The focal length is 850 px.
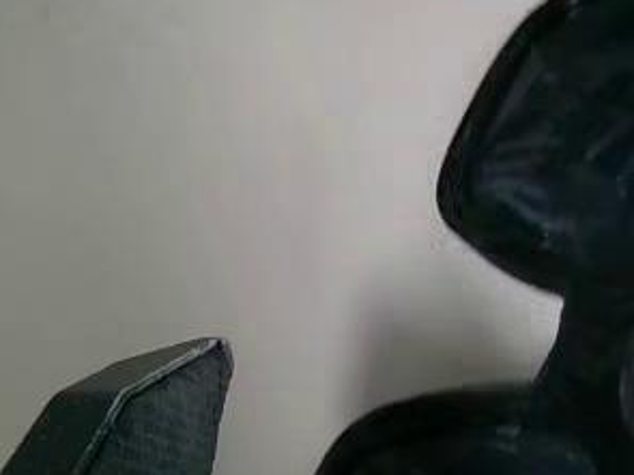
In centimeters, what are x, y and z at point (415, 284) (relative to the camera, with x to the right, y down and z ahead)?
(1.5, 0.7, 13.0)

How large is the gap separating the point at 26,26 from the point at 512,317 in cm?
12.1

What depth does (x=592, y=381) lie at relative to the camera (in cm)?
9.1

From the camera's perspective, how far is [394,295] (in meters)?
0.131

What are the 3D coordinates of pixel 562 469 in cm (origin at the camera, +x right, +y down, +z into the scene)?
(2.7, 2.6, 8.9)

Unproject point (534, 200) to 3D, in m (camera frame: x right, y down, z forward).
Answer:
(0.031, -0.005, 0.117)

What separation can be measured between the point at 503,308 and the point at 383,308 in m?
0.019

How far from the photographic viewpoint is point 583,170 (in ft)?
0.373

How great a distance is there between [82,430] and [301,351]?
0.206 feet

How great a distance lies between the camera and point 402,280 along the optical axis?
131 mm

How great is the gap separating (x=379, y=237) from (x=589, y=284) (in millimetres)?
41

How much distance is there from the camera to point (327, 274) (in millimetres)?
136

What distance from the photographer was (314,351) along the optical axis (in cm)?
13.2

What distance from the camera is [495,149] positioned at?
12.5cm

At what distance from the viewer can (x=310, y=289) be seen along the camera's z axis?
0.136 metres

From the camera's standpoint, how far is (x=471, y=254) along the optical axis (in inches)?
5.05
